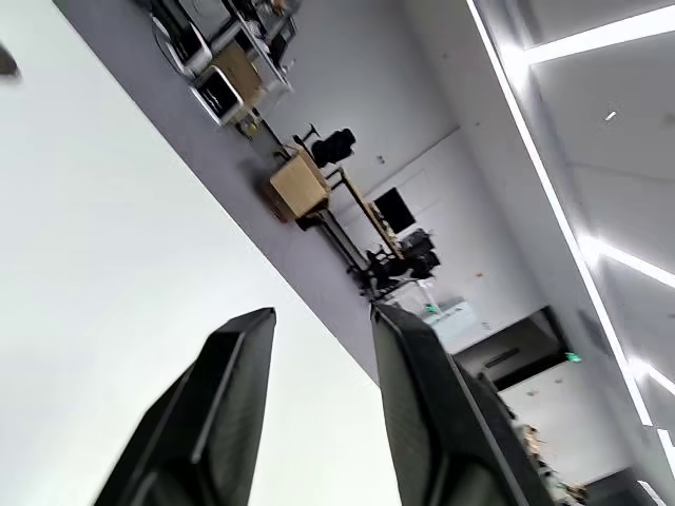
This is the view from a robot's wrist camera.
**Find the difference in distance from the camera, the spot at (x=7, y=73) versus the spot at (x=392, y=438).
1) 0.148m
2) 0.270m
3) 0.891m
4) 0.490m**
1)

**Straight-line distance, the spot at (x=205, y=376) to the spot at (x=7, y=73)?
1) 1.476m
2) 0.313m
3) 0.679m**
2)

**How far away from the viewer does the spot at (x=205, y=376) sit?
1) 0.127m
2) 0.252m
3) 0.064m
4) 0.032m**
3)

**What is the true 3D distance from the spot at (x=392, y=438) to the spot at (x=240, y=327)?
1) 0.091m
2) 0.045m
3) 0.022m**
2)

